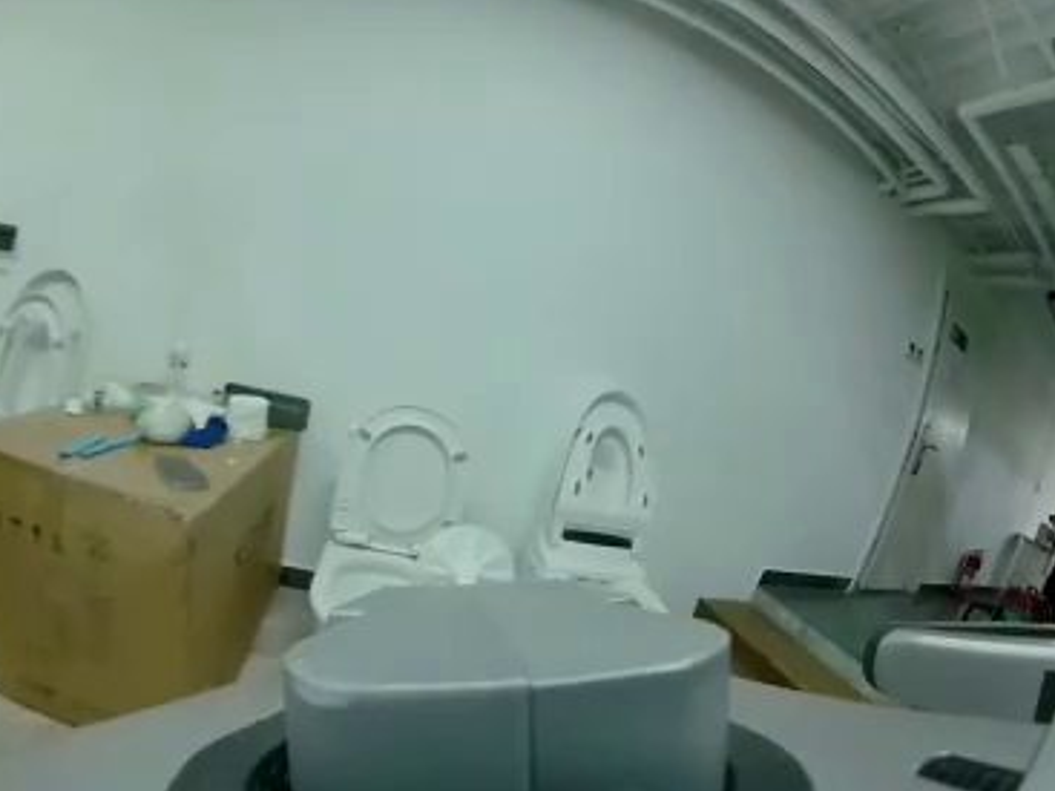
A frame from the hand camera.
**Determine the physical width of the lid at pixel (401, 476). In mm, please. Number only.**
333

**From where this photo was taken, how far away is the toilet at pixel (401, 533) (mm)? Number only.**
1196

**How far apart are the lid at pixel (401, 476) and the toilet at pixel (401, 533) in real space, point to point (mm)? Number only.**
164

